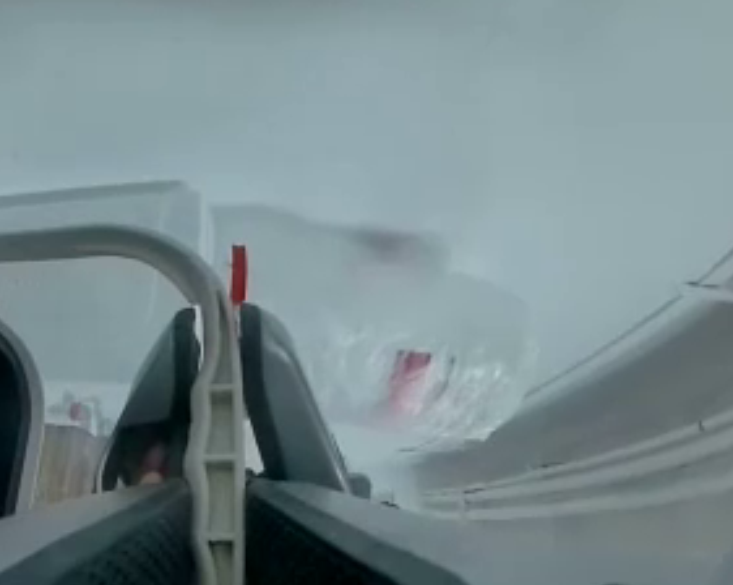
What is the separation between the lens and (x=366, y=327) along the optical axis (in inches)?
21.12

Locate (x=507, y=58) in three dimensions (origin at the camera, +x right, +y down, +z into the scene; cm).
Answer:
(17.2, -25.5, 42.9)

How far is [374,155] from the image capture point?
1.712 ft

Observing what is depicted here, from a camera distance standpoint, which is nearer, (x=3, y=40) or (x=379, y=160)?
(x=3, y=40)

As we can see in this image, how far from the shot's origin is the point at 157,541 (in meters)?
0.078

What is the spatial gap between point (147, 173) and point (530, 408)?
7.258 feet

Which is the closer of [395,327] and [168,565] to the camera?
[168,565]

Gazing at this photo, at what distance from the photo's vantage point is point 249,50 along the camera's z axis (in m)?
0.357

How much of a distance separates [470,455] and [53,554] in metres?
3.759

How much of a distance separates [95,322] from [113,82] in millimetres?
275

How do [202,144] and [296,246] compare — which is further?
[296,246]

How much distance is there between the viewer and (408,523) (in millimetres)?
89

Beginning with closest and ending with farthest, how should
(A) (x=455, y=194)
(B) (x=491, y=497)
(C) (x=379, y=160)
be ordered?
(C) (x=379, y=160)
(A) (x=455, y=194)
(B) (x=491, y=497)

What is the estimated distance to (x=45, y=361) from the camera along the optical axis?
321mm

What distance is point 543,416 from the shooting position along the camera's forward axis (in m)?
2.383

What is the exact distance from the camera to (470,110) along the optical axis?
1.596ft

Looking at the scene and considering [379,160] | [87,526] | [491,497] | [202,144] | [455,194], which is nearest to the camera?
[87,526]

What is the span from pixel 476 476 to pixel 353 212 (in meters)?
3.348

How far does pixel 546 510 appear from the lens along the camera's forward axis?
2.416m

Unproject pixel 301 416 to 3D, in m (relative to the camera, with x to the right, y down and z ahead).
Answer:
(-0.020, 0.041, 0.126)

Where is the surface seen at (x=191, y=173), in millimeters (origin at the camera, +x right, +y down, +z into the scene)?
(-224, -164, 478)

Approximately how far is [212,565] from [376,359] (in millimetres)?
449

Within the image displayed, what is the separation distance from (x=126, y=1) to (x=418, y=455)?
3637 mm
